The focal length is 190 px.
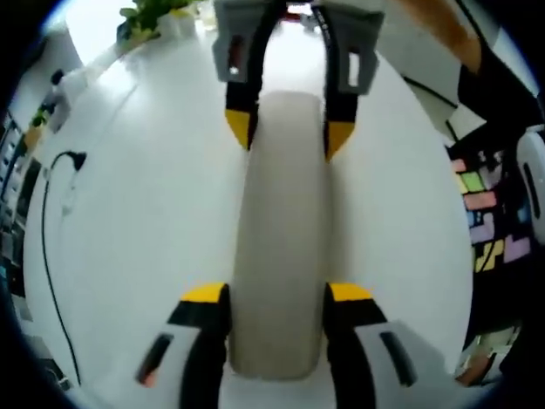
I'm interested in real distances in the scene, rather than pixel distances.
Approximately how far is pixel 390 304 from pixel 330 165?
0.13 meters

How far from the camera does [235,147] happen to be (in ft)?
0.55

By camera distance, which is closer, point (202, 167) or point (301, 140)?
point (301, 140)

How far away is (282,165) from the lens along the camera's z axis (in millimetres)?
124

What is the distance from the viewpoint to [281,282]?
95 millimetres

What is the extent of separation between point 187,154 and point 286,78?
17.3cm

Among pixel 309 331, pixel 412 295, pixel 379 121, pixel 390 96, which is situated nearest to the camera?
pixel 309 331

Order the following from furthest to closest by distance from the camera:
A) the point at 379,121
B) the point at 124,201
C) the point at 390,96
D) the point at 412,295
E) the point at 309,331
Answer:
the point at 390,96 > the point at 379,121 > the point at 124,201 > the point at 412,295 > the point at 309,331

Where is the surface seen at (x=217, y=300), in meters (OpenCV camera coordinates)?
(-0.029, 0.050, 0.083)

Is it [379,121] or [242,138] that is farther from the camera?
[379,121]

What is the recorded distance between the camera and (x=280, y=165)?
12.4 cm

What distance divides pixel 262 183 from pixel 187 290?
10.2cm

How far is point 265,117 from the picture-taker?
14.3 centimetres

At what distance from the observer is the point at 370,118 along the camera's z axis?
182mm

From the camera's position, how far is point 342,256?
128mm

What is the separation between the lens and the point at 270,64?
234mm

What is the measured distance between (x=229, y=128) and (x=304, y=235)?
0.450 ft

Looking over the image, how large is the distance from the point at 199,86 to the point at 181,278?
0.838 ft

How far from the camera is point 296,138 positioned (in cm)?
13.4

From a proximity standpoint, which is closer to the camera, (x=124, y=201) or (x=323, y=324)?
(x=323, y=324)

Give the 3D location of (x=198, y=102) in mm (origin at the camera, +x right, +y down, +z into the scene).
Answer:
(-99, -134, 200)

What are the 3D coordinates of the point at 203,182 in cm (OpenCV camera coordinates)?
(-6.2, -1.9, 15.5)

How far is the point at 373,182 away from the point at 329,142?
58 millimetres
